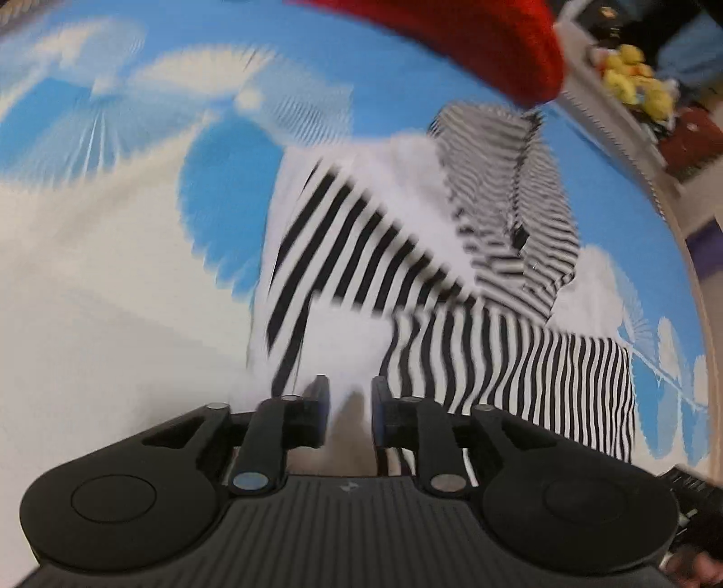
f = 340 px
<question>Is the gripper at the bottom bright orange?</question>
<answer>No, the gripper at the bottom is black.</answer>
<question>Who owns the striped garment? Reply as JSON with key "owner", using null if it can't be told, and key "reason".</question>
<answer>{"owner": null, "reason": "The photo can't show who owns the garment."}</answer>
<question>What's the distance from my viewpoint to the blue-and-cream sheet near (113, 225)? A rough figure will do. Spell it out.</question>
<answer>Nineteen centimetres.</answer>
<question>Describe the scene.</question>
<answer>A black-and-white striped garment lies loosely folded on a blue and cream patterned sheet. A red object is at the top edge, and a blurry yellow item is in the background at the upper right. The black gripper's parts fill the bottom of the view.</answer>
